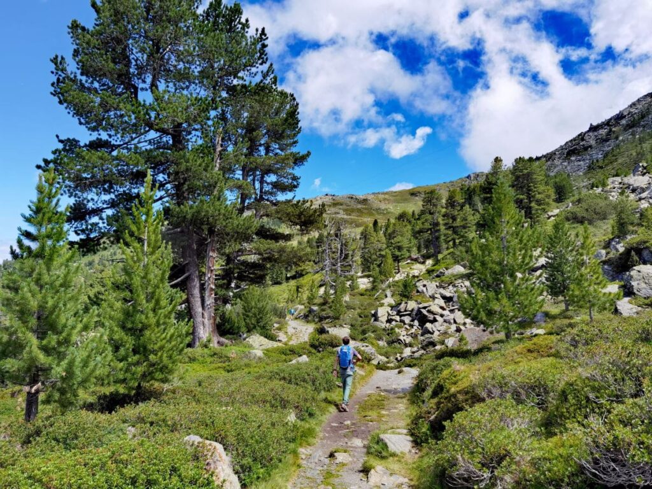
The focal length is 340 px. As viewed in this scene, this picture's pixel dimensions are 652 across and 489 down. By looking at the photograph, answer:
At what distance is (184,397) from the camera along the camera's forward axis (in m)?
10.1

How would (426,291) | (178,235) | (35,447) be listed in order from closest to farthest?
(35,447), (178,235), (426,291)

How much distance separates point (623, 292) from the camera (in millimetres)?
23828

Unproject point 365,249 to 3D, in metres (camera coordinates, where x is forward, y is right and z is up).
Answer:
(74.94, 8.63, -1.19)

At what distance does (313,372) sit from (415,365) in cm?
1206

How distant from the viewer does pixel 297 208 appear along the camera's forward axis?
2455 centimetres

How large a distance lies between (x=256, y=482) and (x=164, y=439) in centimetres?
185

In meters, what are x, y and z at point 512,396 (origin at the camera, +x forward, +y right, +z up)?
(7.27, 4.00, -3.25)

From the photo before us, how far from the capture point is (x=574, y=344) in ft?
32.4

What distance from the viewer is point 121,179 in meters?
17.9

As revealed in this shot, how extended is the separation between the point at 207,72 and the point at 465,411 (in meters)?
22.8

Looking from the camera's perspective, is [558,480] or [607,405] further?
[607,405]

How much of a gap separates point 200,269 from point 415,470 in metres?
21.5

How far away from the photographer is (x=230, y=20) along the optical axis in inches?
928

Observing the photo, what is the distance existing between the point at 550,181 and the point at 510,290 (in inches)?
2899

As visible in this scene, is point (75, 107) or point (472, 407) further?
point (75, 107)

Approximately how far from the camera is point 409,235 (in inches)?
2830

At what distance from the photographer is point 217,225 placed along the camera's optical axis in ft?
63.5

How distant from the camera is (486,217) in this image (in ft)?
64.1

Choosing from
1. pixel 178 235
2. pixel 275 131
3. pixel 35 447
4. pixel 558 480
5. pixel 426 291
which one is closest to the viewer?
pixel 558 480

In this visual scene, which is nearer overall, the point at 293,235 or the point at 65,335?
the point at 65,335

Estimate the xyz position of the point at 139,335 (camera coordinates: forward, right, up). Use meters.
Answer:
(10.08, -5.54, -2.71)

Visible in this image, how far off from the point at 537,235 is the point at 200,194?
62.0 feet
